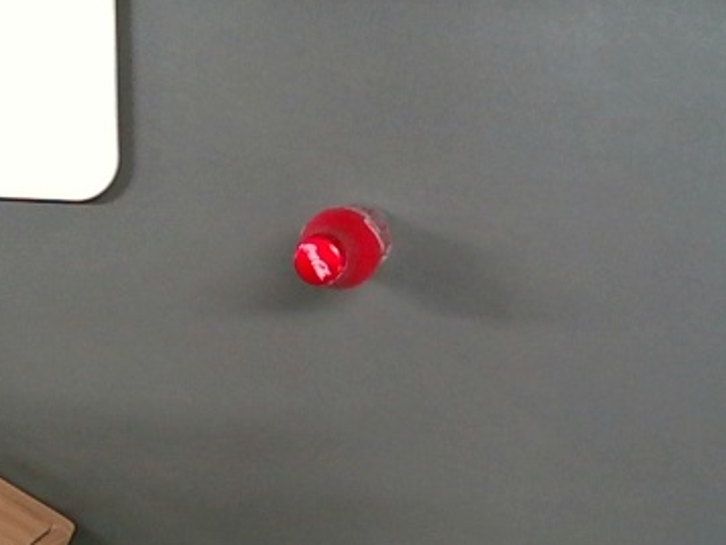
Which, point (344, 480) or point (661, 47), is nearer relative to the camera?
point (661, 47)

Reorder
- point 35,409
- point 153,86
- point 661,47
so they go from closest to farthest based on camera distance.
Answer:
point 661,47
point 153,86
point 35,409

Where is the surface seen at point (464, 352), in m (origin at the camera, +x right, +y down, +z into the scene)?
(0.080, 0.064, 0.616)

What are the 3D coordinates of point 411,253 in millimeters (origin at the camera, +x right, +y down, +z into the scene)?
(38, -14, 611)

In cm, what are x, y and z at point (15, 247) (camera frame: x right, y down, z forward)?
(-28.3, -2.0, 64.2)

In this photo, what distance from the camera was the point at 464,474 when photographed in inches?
24.72

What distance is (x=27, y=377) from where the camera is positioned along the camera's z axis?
2.153ft

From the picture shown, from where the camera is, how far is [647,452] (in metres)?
0.611

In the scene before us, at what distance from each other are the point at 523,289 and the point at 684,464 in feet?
0.629

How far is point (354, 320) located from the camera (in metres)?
0.622

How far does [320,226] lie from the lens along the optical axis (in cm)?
46.8

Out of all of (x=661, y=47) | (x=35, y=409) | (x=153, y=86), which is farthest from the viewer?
(x=35, y=409)

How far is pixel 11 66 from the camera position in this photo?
0.621m

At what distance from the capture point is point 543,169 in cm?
59.4

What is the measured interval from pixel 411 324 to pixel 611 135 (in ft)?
0.672

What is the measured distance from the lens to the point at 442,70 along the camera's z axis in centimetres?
59.3

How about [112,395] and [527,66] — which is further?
[112,395]

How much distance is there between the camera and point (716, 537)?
0.613 meters

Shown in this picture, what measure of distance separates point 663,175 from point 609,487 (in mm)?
247

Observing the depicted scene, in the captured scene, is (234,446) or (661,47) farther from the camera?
(234,446)

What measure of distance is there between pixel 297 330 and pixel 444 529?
0.206m

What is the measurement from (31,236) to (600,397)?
47.4cm

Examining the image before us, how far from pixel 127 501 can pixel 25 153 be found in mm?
299
